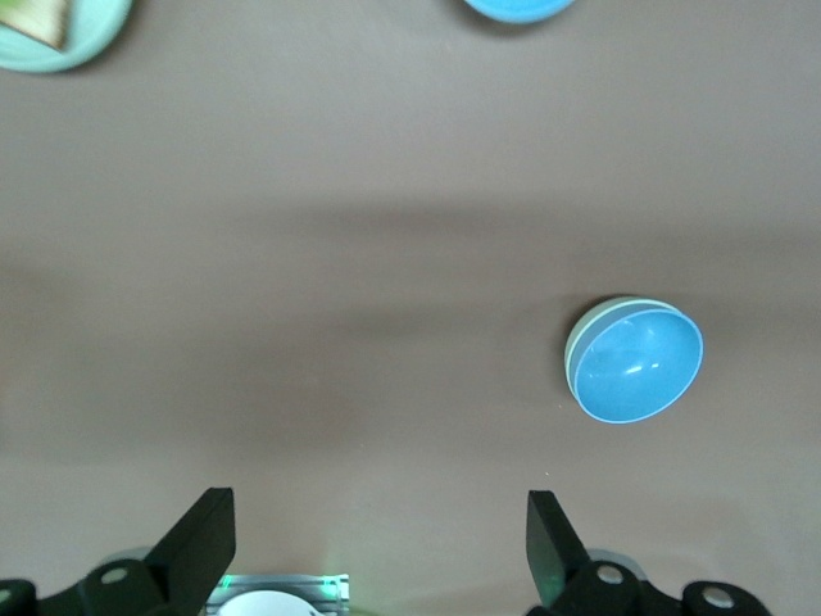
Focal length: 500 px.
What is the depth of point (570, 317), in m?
0.544
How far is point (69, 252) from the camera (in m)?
0.489
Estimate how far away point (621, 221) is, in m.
0.505
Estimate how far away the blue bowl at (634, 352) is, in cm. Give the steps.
Real span ≈ 13.4 cm
Edge pixels: (566, 360), (701, 360)
Apparent span = 701 - 566 = 135 px
Distance from the camera = focal length · real span / apparent span = 500 · 13.4 / 135 = 49.6 cm
